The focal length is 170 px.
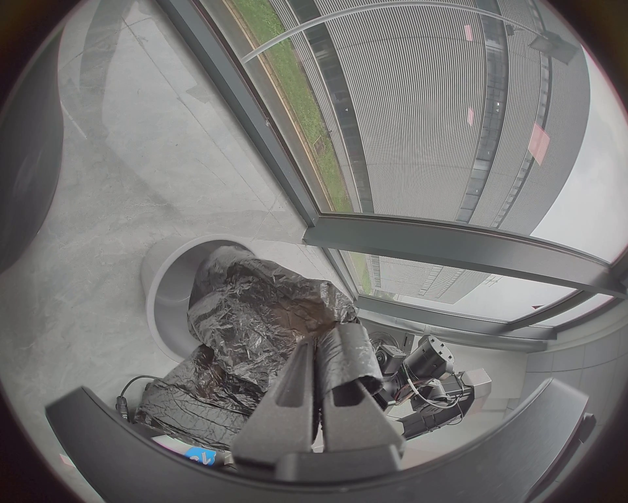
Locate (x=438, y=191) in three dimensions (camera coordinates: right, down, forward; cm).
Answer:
(44.6, -21.8, 50.7)

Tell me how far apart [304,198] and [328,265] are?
1.948ft

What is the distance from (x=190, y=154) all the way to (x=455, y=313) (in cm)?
263.5

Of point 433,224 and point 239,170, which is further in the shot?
point 433,224

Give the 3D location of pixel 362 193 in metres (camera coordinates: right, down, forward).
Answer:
(0.200, -0.243, 0.663)

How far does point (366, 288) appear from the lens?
1.780 meters

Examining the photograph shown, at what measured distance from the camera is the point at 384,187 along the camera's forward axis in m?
0.597

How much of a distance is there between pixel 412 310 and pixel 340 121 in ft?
7.019

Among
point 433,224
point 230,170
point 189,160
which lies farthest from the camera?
point 433,224

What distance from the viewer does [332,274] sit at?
1.300m

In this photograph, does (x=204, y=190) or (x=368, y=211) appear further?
(x=368, y=211)

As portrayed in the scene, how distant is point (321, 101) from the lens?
38.9 cm

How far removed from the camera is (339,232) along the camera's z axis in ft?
2.601

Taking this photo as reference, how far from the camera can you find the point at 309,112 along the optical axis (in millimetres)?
430

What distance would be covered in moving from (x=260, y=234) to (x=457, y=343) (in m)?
2.865

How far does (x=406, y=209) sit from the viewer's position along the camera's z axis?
2.128 feet

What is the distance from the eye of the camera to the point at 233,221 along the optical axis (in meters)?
0.499

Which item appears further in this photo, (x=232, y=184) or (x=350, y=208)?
(x=350, y=208)

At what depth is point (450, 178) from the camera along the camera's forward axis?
443 millimetres

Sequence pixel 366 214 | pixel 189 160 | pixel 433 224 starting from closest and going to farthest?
1. pixel 189 160
2. pixel 433 224
3. pixel 366 214

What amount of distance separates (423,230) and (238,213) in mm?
717

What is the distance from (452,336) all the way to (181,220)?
9.617 feet

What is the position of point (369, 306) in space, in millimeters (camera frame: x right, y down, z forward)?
(707, 687, 2048)
